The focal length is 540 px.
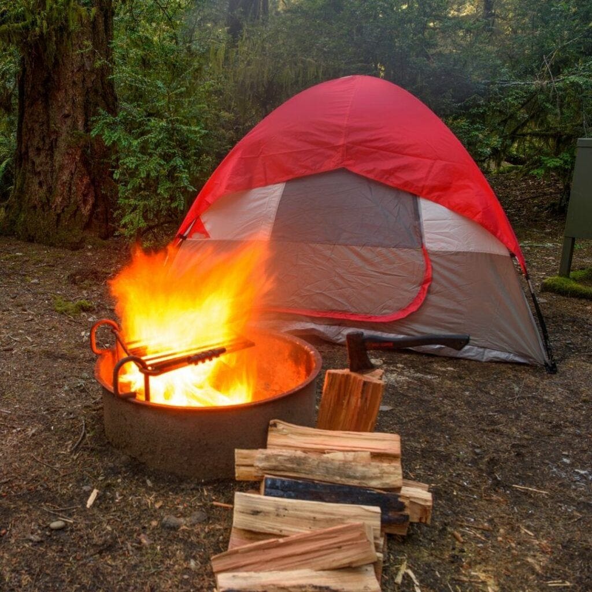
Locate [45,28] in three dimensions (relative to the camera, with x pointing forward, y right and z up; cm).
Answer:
(582, -269, 287)

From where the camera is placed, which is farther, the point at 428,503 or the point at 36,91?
the point at 36,91

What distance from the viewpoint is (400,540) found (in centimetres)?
236

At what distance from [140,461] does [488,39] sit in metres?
9.60

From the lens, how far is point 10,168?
8406 mm

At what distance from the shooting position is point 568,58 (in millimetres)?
8789

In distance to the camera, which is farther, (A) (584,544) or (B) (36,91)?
(B) (36,91)

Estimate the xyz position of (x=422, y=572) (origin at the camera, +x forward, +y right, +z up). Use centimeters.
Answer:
(219, 51, -111)

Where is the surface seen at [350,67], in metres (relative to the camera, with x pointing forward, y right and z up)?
(8.23, 0.82, 3.47)

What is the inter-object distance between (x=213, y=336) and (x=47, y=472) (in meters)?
1.08

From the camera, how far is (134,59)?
658 cm

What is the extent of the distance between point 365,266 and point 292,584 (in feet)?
10.3

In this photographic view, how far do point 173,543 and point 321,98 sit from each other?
3.95 metres

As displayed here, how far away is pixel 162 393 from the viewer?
301 cm

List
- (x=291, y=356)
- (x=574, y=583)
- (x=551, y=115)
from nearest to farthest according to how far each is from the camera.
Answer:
(x=574, y=583) → (x=291, y=356) → (x=551, y=115)

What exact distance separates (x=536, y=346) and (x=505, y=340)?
0.80 ft

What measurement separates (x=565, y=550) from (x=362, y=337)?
128 centimetres

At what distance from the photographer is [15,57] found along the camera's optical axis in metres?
6.49

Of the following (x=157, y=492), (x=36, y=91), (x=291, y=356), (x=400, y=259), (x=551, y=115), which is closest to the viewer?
(x=157, y=492)

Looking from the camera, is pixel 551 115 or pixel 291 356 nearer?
pixel 291 356

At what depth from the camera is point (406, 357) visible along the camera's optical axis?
455 cm

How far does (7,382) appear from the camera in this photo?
11.9 feet

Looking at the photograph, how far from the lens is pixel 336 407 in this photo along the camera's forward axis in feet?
9.12
